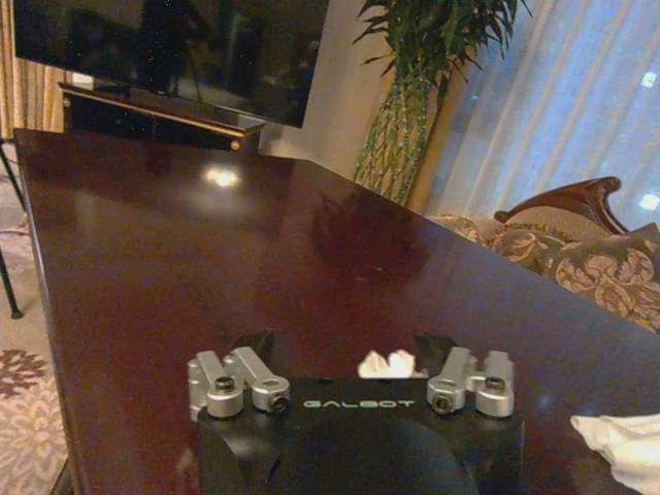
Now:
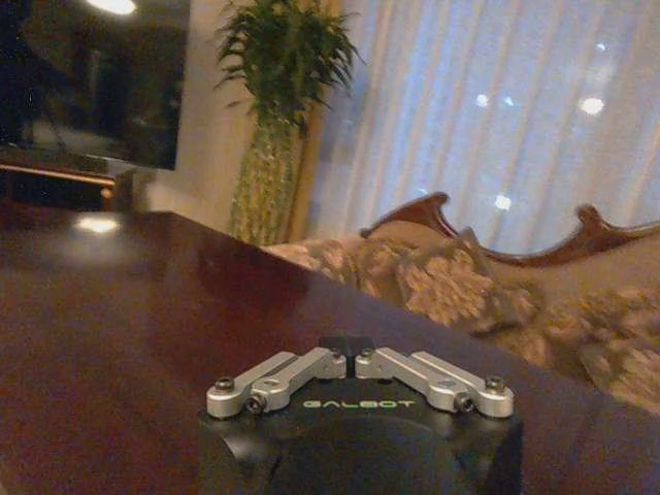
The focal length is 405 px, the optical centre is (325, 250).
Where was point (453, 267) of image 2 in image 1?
[623, 270]
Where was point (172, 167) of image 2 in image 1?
[300, 125]
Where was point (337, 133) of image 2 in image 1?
[478, 101]
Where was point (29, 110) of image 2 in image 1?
[177, 62]
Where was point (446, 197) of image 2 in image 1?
[618, 184]
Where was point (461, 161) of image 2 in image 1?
[636, 143]
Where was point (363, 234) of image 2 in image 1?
[499, 217]
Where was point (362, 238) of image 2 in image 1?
[498, 222]
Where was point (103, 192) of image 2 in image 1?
[233, 143]
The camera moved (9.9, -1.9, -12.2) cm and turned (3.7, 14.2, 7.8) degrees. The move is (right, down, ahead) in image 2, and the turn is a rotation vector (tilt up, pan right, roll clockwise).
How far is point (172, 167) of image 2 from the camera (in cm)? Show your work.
Match in image 1: (300, 125)
Lens distortion: small
With the camera's turn undone = (300, 125) rotated by (-3.7, -14.2, -7.8) degrees = (181, 159)
Shift in x = 181 - 172 = 9 px, too small to triangulate
Estimated depth ≈ 240.6 cm
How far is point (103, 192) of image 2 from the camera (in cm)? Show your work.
Match in image 1: (233, 143)
Lens distortion: small
With the camera's turn undone = (233, 143) rotated by (-3.7, -14.2, -7.8) degrees = (108, 183)
Shift in y = 183 - 192 = -9 px, too small to triangulate
Estimated depth ≈ 217.9 cm
